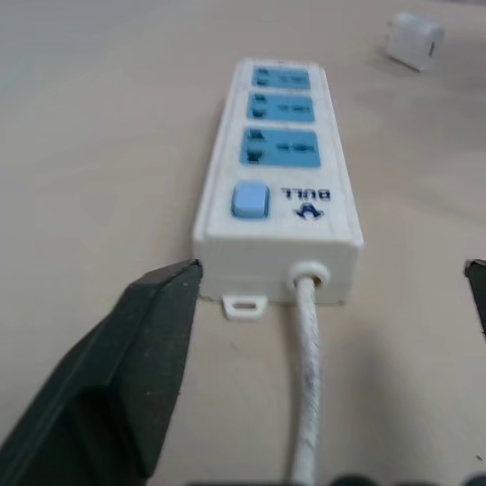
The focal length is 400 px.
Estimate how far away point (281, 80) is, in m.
0.22
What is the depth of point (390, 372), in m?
0.13
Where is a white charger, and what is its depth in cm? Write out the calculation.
Pixel: (414, 37)
Edges: (389, 31), (438, 50)
Apparent size = sqrt((438 - 389)^2 + (50 - 31)^2) = 53 px
Actual size ≈ 4.6 cm
Distance = focal length * actual size / apparent size = 400 * 4.6 / 53 = 34.7 cm
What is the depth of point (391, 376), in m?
0.13
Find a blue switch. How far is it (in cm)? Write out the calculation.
Pixel: (250, 199)
Edges: (232, 199), (268, 199)
Apparent size = 268 - 232 = 36 px
Actual size ≈ 1.2 cm
Distance = focal length * actual size / apparent size = 400 * 1.2 / 36 = 13.3 cm
